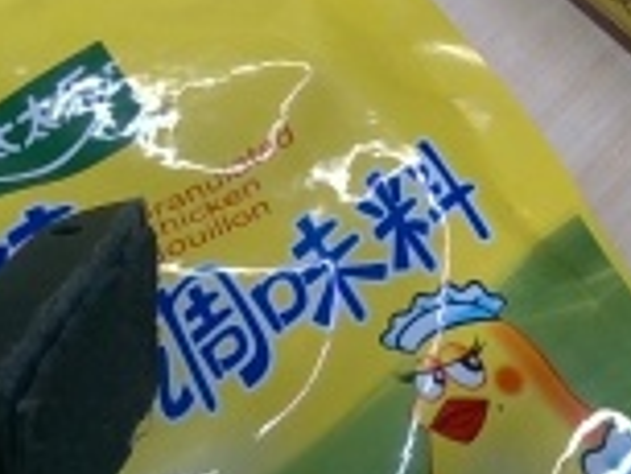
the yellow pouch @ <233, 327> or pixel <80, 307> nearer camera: pixel <80, 307>
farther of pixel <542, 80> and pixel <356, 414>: pixel <542, 80>
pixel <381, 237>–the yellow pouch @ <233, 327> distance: 1.1in
